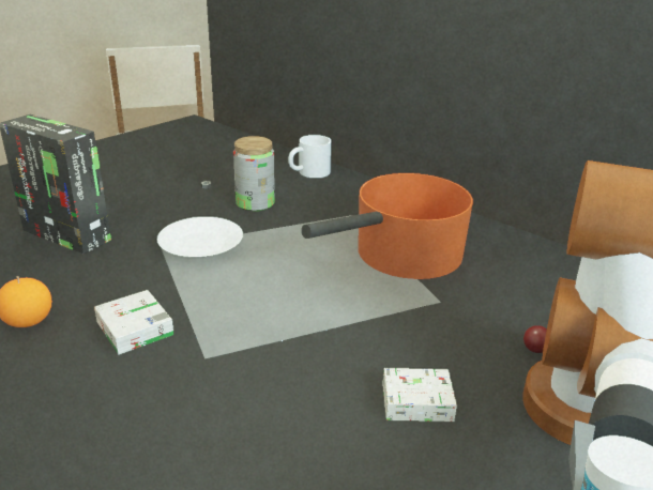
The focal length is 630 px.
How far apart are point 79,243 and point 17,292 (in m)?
0.228

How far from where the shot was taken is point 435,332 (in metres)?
0.958

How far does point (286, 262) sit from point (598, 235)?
0.585 metres

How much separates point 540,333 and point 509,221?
50.9 cm

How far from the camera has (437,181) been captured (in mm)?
1192

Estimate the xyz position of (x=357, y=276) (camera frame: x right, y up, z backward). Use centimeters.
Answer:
(5.3, -5.5, -109.1)

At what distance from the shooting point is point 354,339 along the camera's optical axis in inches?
36.89

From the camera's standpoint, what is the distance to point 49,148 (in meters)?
1.056

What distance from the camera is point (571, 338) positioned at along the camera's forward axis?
71.7 cm

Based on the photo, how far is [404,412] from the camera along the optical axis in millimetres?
788

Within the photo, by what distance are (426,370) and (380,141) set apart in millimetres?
807

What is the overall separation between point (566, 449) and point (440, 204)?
55.8 centimetres

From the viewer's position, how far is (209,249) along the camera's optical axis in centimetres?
115.1

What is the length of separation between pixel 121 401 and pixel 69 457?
9.8cm

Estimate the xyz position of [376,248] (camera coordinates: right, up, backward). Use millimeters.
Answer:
(86, -7, -1092)

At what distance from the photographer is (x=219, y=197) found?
4.458 feet

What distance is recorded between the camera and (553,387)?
0.797 meters

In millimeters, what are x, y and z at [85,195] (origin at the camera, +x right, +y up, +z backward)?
(-419, 86, -1100)
